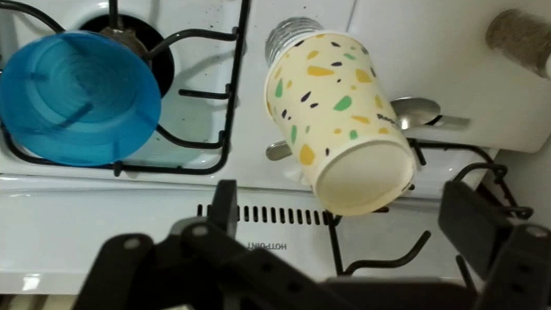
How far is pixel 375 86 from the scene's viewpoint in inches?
9.42

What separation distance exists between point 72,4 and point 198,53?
0.400 feet

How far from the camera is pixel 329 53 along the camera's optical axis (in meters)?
0.257

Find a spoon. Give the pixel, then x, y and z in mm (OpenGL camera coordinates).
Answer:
[416, 112], at (152, 46, -415)

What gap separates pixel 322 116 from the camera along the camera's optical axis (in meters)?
0.224

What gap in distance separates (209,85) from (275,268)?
13.57 inches

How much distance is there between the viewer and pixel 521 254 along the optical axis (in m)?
0.099

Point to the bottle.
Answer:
(290, 32)

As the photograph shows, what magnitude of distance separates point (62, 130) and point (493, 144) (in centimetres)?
49.1

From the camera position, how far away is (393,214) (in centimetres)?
49.9

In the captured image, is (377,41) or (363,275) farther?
(363,275)

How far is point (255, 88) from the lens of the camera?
15.78 inches

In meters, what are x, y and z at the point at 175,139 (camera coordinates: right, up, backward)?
(-0.102, 0.016, -0.385)

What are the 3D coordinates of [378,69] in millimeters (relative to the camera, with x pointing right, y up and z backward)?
(109, 91, -405)

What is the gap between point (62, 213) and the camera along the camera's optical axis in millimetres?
397

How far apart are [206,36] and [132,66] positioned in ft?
0.227

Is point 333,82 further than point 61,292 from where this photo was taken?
No

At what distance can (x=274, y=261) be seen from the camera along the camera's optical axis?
0.094 m

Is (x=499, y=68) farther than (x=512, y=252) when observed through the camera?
Yes
